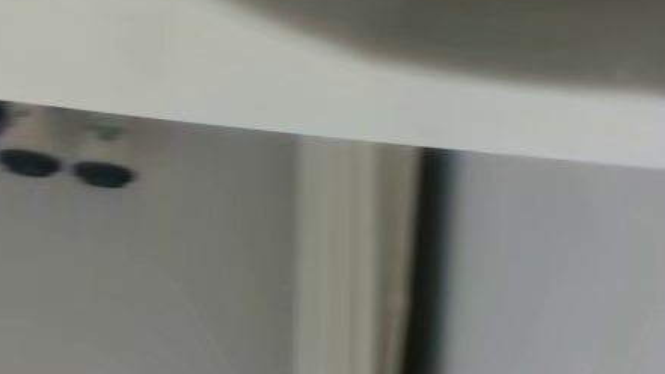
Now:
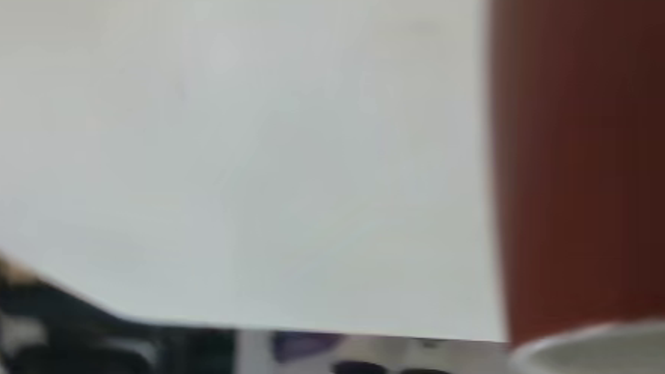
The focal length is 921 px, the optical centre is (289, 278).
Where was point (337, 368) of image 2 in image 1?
[2, 158]
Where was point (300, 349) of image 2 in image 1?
out of view
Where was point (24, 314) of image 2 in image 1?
out of view
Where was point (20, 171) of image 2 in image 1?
out of view
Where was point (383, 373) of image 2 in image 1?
[56, 165]
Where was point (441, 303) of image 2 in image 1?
[107, 68]
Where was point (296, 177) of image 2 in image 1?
out of view
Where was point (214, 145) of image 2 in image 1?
out of view
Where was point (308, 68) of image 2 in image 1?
out of view
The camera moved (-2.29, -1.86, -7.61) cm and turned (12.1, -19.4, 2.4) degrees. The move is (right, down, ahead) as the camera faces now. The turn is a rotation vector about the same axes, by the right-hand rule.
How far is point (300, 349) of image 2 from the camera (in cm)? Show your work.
Match in image 1: out of view, so can't triangulate
Depth by eye ≈ 174.8 cm
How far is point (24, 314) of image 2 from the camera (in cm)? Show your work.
Match in image 1: out of view, so can't triangulate
Depth by eye ≈ 357.0 cm
